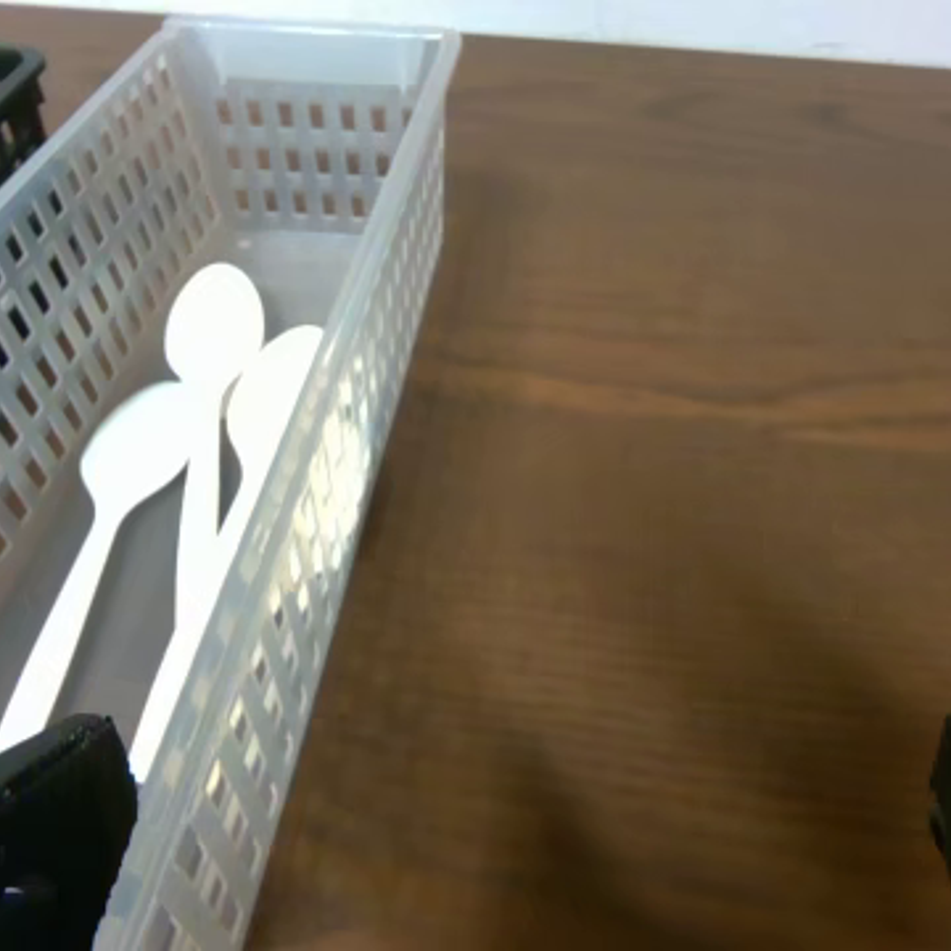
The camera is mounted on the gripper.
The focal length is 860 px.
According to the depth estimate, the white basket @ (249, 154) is thirty-eight centimetres from the camera.
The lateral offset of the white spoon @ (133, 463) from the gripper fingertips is thirteen centimetres left.
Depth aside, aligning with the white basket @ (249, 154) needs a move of twelve centimetres left and four centimetres up.
